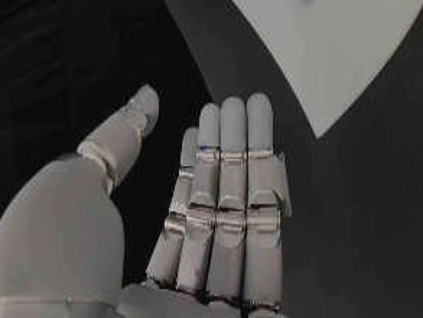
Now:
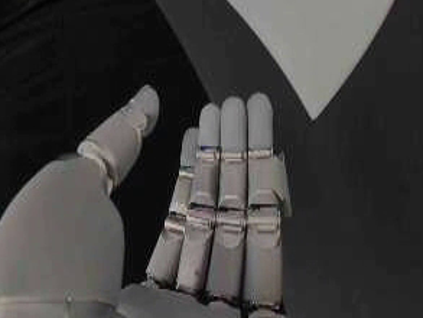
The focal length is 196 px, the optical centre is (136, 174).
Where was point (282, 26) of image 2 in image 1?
[291, 40]
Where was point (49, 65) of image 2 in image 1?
[53, 57]
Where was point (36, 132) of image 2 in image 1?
[38, 124]
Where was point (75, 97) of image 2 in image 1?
[78, 91]
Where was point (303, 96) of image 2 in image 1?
[309, 113]
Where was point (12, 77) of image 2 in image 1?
[14, 67]
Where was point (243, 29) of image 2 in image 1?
[251, 37]
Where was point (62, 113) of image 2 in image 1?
[64, 106]
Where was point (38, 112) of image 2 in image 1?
[40, 103]
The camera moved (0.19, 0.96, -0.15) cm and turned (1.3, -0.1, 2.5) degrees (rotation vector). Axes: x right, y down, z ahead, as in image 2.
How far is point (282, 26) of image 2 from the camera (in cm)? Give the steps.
Match in image 1: (291, 40)
Lens distortion: too large to triangulate
Depth ≈ 14.2 cm
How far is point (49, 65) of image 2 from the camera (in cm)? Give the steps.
Match in image 1: (53, 57)
Lens distortion: too large to triangulate
Depth ≈ 92.7 cm
